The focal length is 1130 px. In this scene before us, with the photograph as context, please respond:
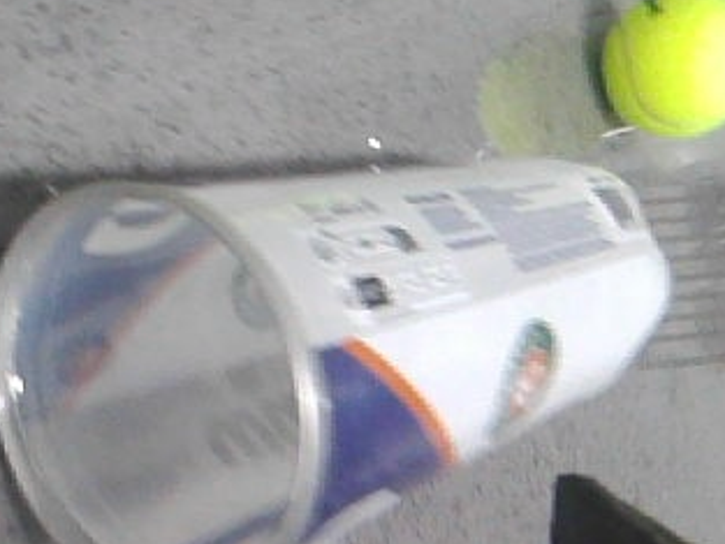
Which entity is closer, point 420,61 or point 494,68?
point 420,61

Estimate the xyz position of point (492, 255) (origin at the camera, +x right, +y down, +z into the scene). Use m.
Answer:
(0.026, -0.003, 0.237)

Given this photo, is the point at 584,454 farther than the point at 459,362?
Yes

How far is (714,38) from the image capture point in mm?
504

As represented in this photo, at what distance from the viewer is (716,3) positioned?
50.7 centimetres

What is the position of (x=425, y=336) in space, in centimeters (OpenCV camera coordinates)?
(1.1, 1.2, 20.4)

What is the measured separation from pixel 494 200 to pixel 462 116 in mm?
157

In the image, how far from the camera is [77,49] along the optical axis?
0.824 feet

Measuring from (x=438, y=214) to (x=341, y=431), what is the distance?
0.219 feet

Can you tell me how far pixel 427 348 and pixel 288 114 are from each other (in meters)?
0.13

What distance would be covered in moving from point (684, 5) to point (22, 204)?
35.8cm

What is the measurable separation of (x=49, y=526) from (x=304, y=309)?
76mm

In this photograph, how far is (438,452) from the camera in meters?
0.21

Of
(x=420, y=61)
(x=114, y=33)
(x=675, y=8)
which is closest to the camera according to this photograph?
(x=114, y=33)

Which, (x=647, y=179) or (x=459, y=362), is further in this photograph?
(x=647, y=179)

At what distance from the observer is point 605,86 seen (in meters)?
0.53

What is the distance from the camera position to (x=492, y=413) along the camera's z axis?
0.23 m

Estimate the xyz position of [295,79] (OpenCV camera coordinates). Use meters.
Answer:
(-0.019, -0.054, 0.323)

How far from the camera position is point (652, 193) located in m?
0.56

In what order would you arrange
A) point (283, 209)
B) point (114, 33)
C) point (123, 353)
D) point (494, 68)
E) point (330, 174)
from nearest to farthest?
1. point (283, 209)
2. point (123, 353)
3. point (114, 33)
4. point (330, 174)
5. point (494, 68)

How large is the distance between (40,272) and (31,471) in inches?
1.53

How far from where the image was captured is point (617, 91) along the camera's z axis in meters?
0.52

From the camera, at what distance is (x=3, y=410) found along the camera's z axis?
212 millimetres
